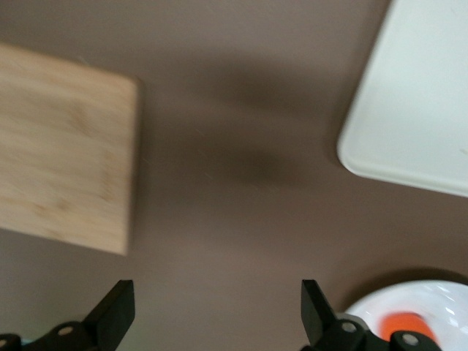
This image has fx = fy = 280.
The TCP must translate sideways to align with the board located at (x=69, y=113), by 166 mm to the left.
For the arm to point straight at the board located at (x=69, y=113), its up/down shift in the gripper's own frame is 119 mm up.
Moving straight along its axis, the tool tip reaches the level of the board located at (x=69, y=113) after 142 mm.
